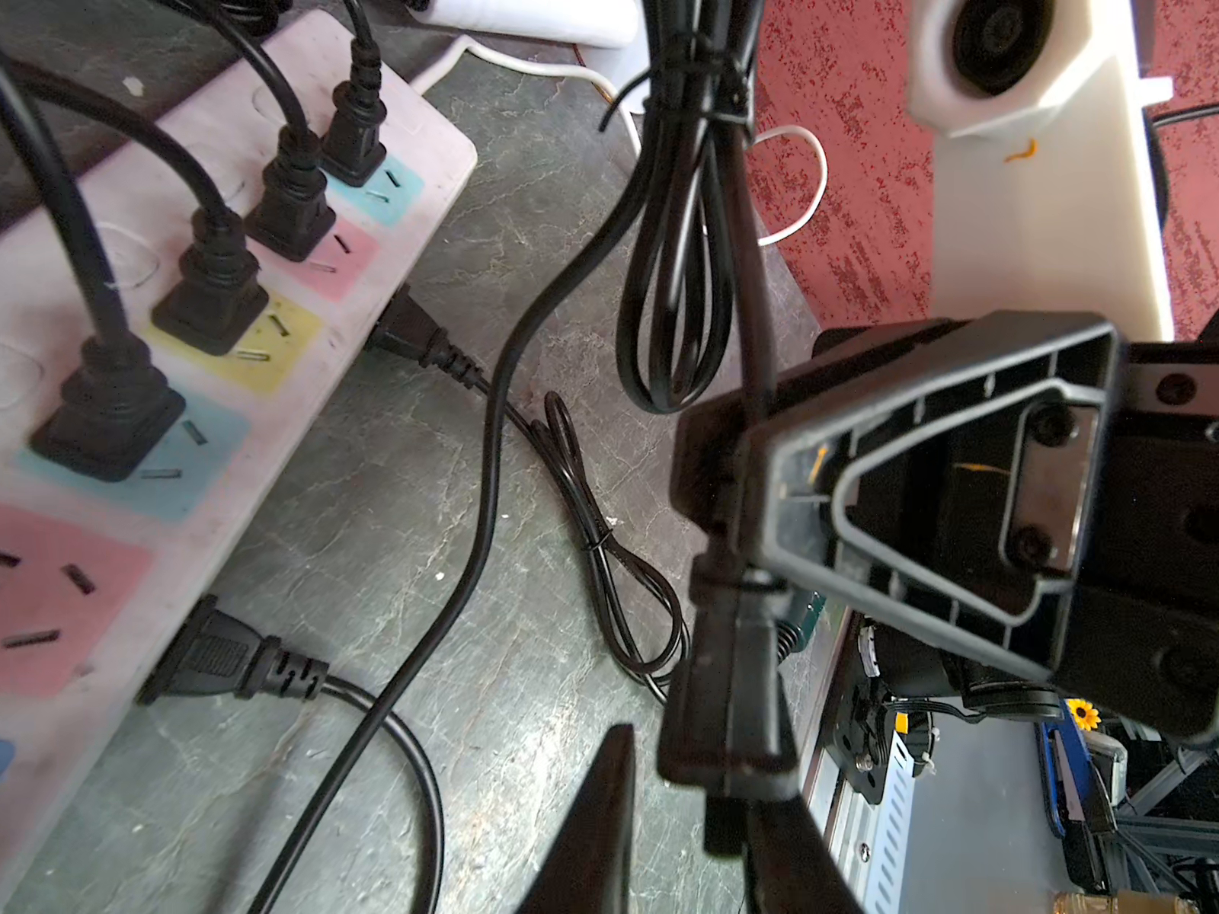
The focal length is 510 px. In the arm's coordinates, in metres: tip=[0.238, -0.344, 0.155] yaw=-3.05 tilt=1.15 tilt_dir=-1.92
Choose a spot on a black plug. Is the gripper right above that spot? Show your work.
Black plug: at (354, 154)
Going straight down, the gripper lands at: (419, 749)
Offset right in the picture ~ -0.083 m
Offset up in the picture ~ 0.185 m
Picture right, in the arm's axes = (cos(yaw), sin(yaw)) = (cos(-3.05), sin(-3.05)) = (-0.996, -0.091)
Picture up, in the arm's axes = (-sin(yaw), cos(yaw)) = (0.091, -0.996)
Move = offset right * picture right + offset up * picture up = -0.083 * (-0.996, -0.091) + 0.185 * (0.091, -0.996) = (0.100, -0.177) m
Goal = tip + move = (0.238, -0.344) + (0.100, -0.177) = (0.338, -0.521) m
Distance to move = sqrt(0.100**2 + (-0.177)**2) = 0.203 m
Lined up (within 0.02 m)? 0.203 >= 0.02, so no
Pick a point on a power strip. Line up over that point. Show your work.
Power strip: at (91, 560)
Going straight down, the gripper lands at: (419, 749)
Offset right in the picture ~ -0.096 m
Offset up in the picture ~ 0.038 m
Picture right, in the arm's axes = (cos(yaw), sin(yaw)) = (cos(-3.05), sin(-3.05)) = (-0.996, -0.091)
Picture up, in the arm's axes = (-sin(yaw), cos(yaw)) = (0.091, -0.996)
Move = offset right * picture right + offset up * picture up = -0.096 * (-0.996, -0.091) + 0.038 * (0.091, -0.996) = (0.099, -0.029) m
Goal = tip + move = (0.238, -0.344) + (0.099, -0.029) = (0.337, -0.373) m
Distance to move = sqrt(0.099**2 + (-0.029)**2) = 0.103 m
Lined up already (within 0.02 m)? 0.103 >= 0.02, so no
